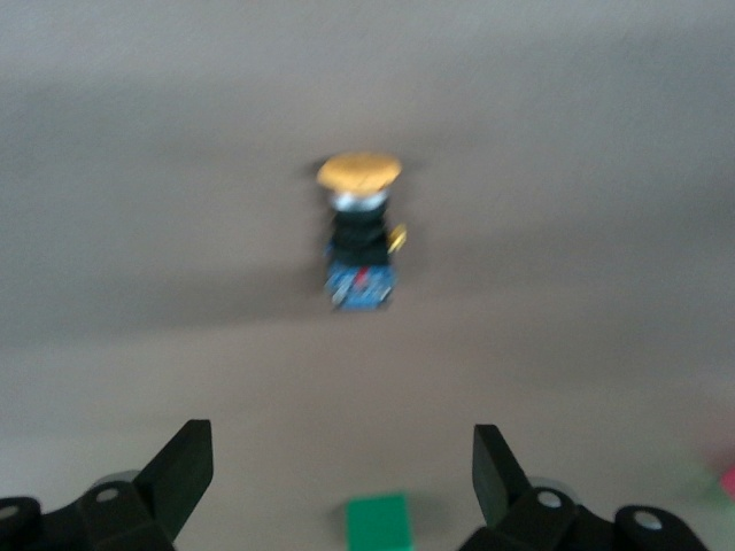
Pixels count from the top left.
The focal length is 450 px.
Out of the point at (116, 119) and the point at (97, 254), closest to the camera is the point at (116, 119).
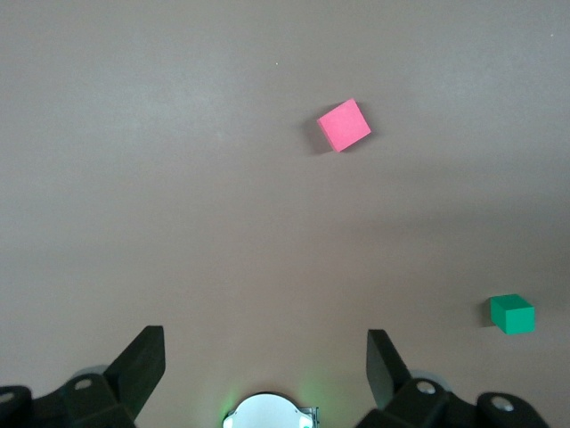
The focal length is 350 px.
Out of the point at (339, 123) and the point at (465, 234), closest to the camera is the point at (339, 123).
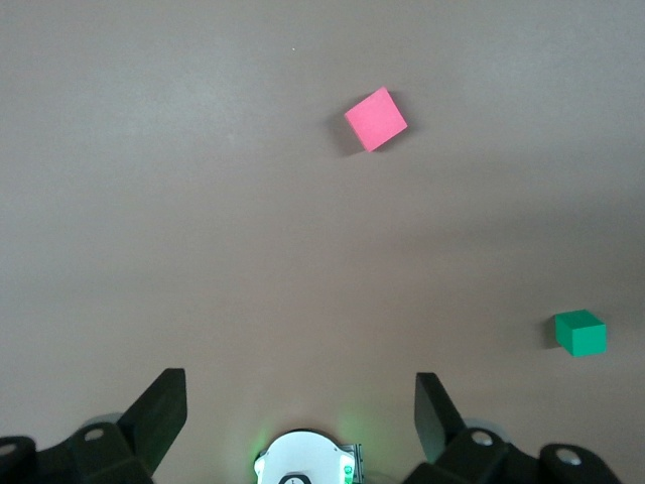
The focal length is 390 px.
Out of the point at (211, 180) and the point at (411, 452), closest to the camera is the point at (211, 180).
